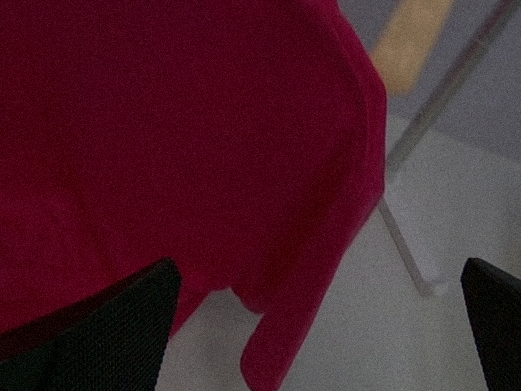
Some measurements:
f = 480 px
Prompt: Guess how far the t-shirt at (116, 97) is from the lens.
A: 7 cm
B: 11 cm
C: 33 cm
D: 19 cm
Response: C

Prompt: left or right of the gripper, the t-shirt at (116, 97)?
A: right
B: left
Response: B

